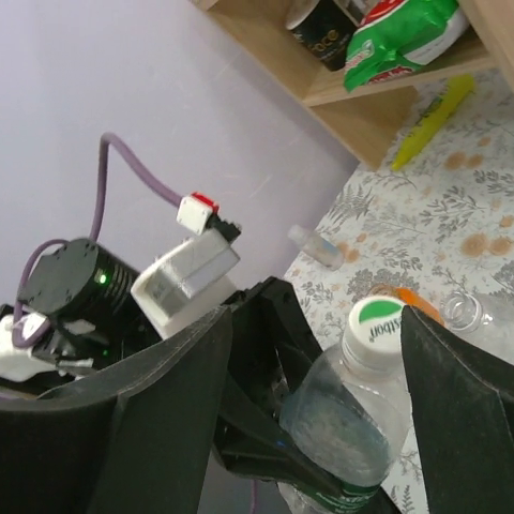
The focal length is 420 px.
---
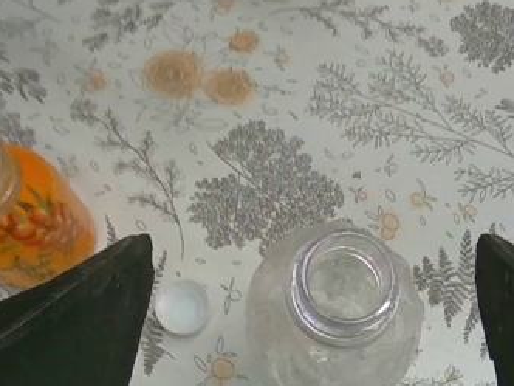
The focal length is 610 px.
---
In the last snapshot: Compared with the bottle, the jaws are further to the right in the image.
